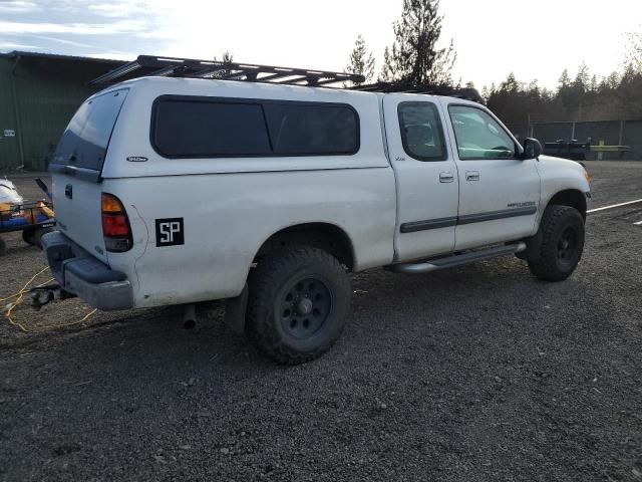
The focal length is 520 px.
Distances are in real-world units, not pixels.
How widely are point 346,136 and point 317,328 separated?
149cm

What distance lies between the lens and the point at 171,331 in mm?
4391

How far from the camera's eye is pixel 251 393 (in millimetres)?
3381

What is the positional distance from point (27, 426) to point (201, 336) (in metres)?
1.52

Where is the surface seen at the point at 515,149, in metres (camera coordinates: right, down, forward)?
(1.95, -0.92, 5.18)

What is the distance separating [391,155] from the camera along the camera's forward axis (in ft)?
13.7

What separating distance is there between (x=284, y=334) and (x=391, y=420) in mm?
980

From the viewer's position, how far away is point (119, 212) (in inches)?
118

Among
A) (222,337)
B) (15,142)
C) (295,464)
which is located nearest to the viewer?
(295,464)

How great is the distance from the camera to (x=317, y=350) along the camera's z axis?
3801 mm

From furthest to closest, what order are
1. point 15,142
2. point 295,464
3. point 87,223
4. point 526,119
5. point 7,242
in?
point 526,119, point 15,142, point 7,242, point 87,223, point 295,464

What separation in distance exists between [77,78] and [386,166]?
2432 cm

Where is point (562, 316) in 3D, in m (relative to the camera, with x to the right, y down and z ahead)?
(2.19, 0.69, 4.67)

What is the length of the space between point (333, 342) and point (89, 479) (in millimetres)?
1898

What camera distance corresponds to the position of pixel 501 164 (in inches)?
197

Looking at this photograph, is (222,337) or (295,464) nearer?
(295,464)

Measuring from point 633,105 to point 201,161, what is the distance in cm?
4543

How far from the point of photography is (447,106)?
4746 millimetres

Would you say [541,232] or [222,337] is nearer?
[222,337]

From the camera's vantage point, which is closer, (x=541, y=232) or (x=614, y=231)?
(x=541, y=232)

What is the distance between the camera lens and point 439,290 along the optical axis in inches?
216

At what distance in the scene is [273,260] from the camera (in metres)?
3.61

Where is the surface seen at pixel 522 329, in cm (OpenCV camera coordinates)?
(172, 76, 439)
